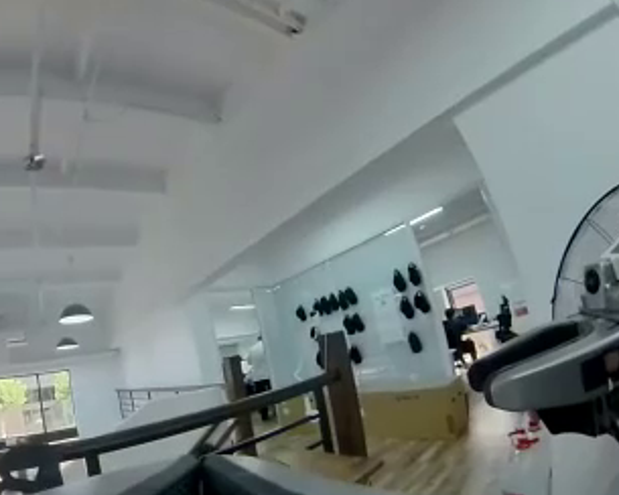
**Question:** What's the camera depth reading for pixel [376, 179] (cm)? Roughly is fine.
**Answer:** 230 cm

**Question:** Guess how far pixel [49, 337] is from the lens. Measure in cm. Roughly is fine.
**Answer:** 456 cm

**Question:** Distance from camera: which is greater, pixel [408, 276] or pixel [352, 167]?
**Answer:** pixel [408, 276]

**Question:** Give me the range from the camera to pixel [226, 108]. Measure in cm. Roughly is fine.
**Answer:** 289 cm

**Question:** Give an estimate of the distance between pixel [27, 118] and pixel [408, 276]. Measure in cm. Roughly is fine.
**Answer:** 434 cm

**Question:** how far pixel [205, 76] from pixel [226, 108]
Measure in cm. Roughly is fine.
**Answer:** 37 cm

